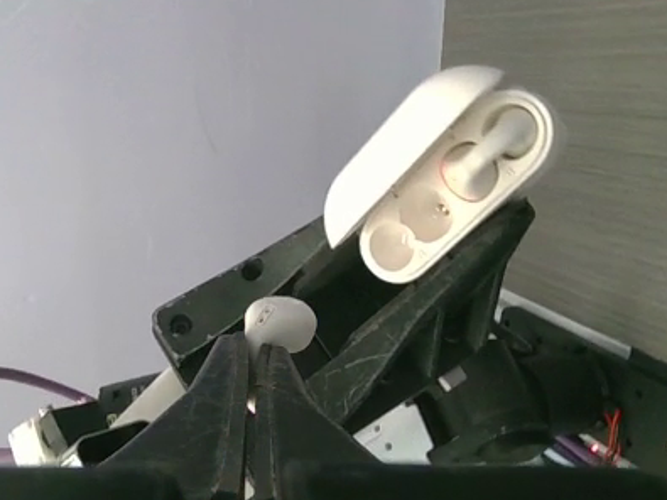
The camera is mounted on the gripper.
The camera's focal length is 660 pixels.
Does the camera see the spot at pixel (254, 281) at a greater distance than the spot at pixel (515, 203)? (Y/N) Y
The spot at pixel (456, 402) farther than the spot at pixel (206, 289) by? 22.2 cm
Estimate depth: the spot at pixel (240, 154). 68.5 cm
